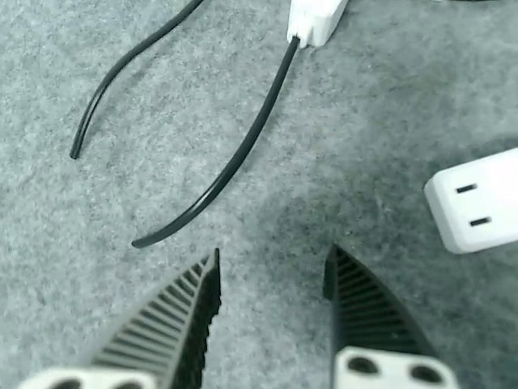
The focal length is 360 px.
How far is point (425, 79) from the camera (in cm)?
15.7
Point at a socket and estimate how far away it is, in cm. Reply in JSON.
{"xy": [478, 209], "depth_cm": 12.5}
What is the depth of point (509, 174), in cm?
12.4
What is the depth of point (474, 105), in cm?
15.0
